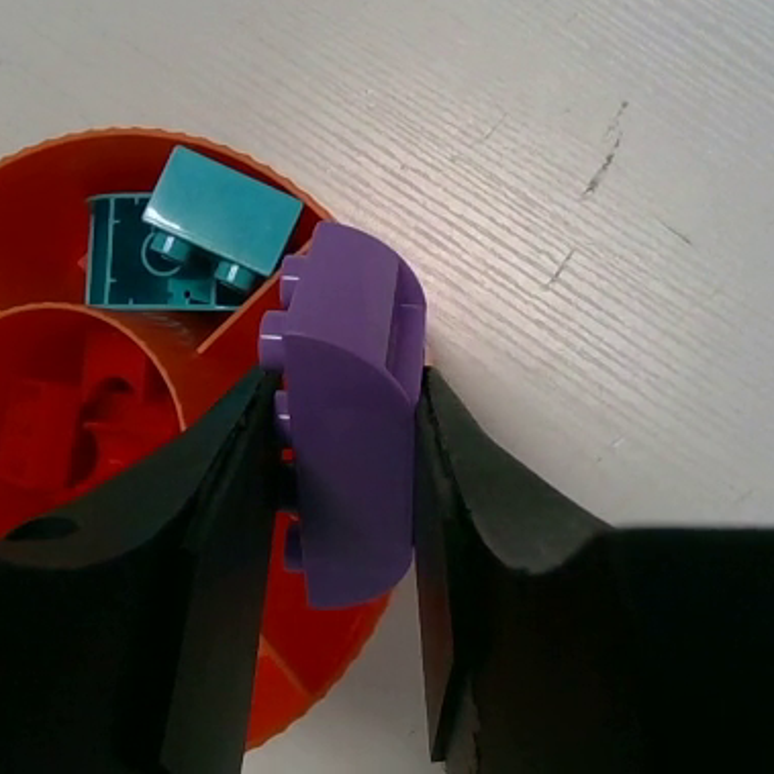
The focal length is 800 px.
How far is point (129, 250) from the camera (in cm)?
21.5
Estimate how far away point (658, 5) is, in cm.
26.7
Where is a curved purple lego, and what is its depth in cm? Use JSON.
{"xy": [348, 407], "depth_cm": 12.5}
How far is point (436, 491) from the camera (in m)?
0.096
